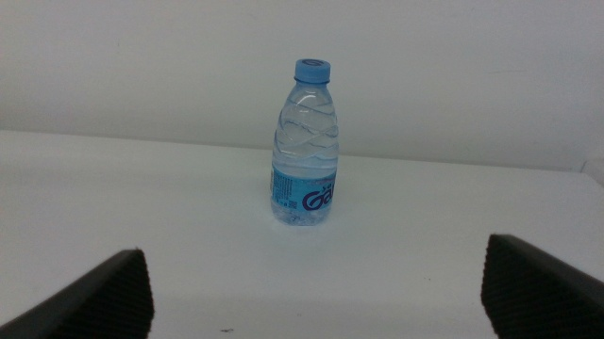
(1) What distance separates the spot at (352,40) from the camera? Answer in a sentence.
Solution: The distance from the camera to the spot at (352,40) is 57.7 centimeters.
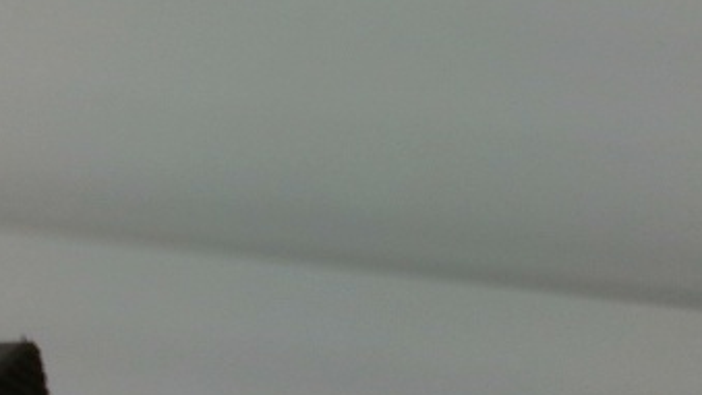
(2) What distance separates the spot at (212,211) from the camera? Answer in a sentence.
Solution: The distance from the camera to the spot at (212,211) is 68.6 centimeters.
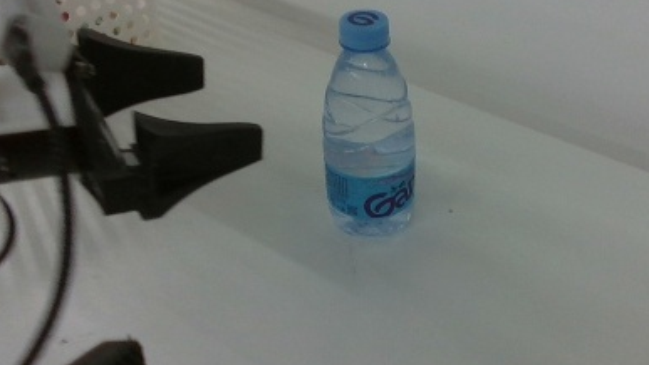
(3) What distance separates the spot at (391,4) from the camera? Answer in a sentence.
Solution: The distance from the camera to the spot at (391,4) is 77.2 centimeters.
